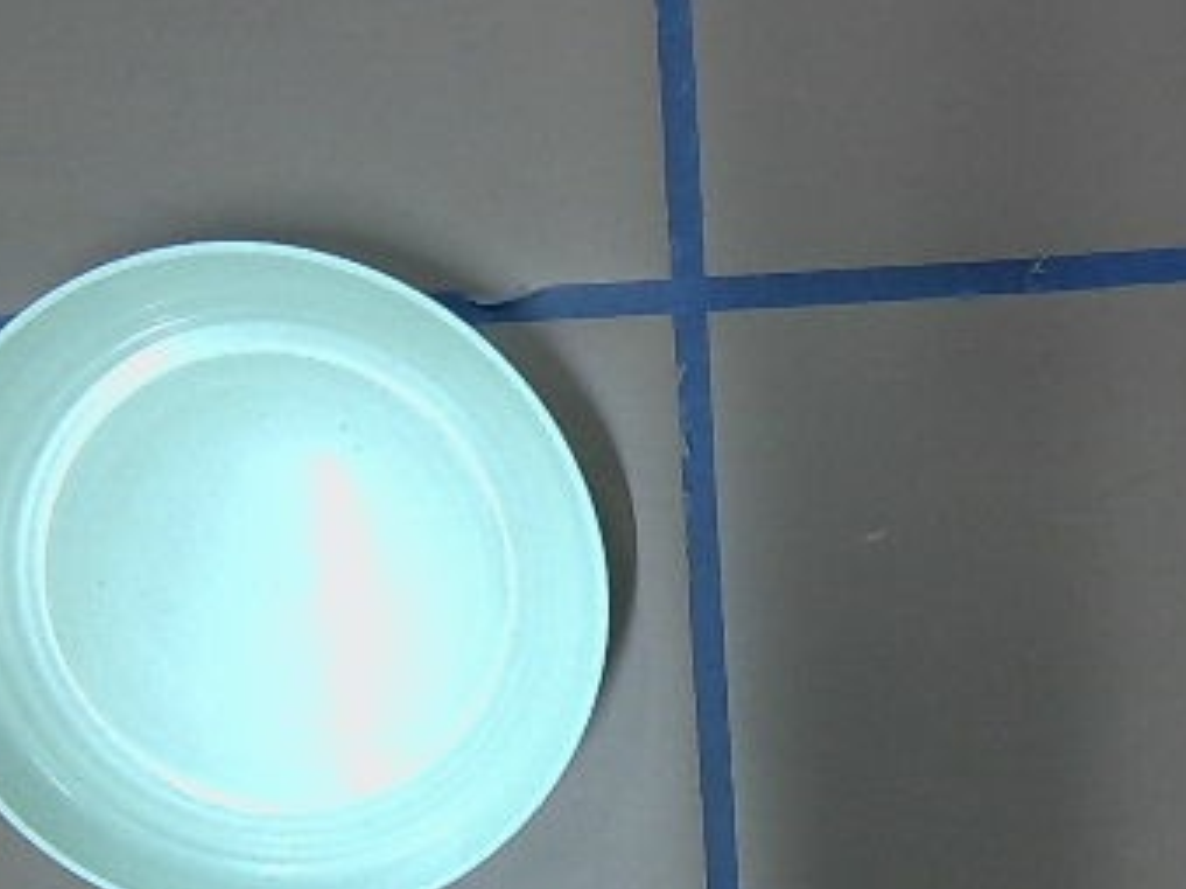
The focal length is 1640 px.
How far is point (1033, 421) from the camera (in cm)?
47.7
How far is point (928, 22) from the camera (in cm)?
45.3
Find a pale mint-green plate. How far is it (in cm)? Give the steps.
Pixel: (257, 607)
Edges: (1, 334), (506, 839)
Size in pixels = sqrt((506 - 1)^2 + (839 - 334)^2) = 714 px
Physical size ≈ 19.9 cm
Depth = focal length * physical size / size in pixels = 1640 * 19.9 / 714 = 45.7 cm
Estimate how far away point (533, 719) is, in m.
0.481
